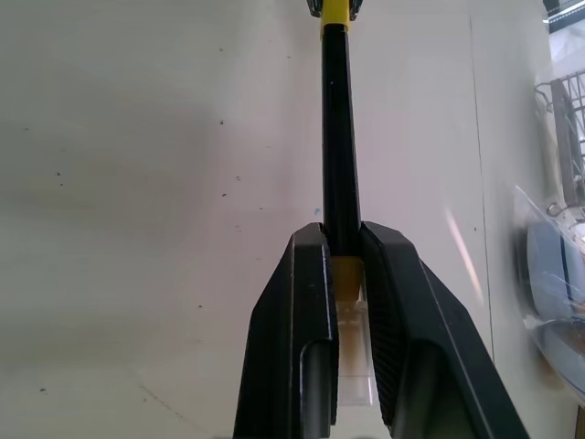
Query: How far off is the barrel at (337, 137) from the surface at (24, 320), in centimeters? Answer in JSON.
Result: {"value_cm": 9.7}
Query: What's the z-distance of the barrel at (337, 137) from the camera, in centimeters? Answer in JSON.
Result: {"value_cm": 10.3}
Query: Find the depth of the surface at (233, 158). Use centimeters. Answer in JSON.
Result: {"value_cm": 14.7}
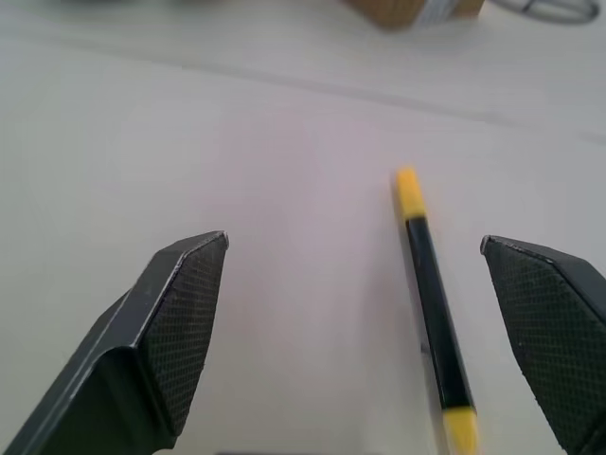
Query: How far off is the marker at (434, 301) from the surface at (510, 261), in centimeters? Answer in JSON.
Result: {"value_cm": 7.2}
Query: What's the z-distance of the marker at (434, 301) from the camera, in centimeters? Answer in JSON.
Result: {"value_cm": 15.7}
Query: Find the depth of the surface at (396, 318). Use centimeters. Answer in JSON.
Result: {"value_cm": 15.7}
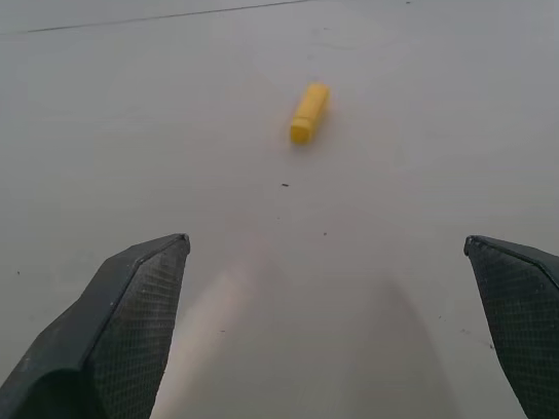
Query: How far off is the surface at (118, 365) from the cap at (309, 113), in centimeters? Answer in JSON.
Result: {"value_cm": 12.9}
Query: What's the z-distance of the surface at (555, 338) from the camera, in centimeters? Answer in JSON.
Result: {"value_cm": 6.6}
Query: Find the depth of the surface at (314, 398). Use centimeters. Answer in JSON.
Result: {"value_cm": 10.6}
